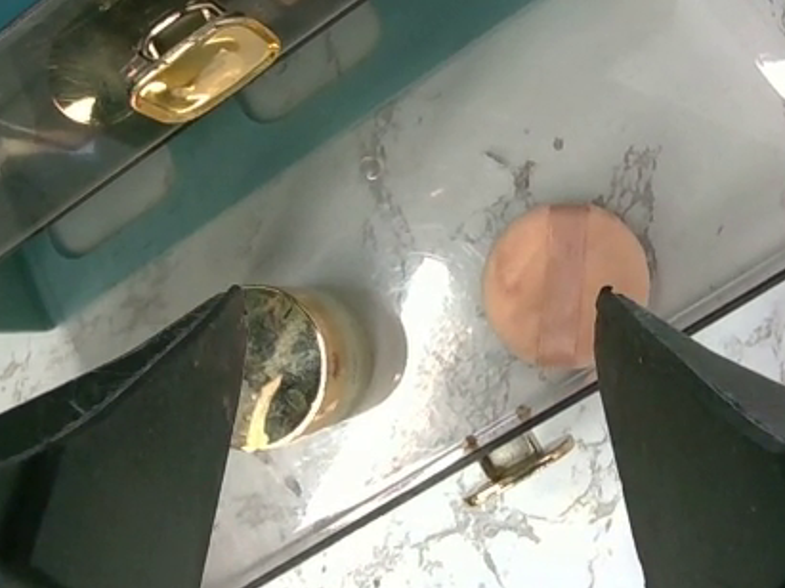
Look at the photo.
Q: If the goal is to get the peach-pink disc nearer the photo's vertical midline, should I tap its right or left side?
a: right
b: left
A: a
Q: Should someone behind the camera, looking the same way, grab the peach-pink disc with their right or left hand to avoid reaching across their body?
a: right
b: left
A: a
